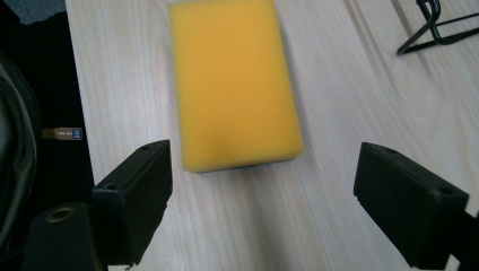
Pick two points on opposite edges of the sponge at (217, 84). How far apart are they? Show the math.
True size ≈ 6.7 cm
Edges: (177, 88), (288, 78)
Apparent size = √((288 - 177)² + (88 - 78)²) = 111 px
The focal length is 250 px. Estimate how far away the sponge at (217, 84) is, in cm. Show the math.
Depth = focal length × true size / apparent size = 250 × 6.7 / 111 = 15.1 cm
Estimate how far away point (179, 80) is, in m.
0.149
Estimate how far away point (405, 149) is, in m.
0.167
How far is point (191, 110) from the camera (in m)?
0.144
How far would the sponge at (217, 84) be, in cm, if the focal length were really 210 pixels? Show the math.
Depth = focal length × true size / apparent size = 210 × 6.7 / 111 = 12.7 cm
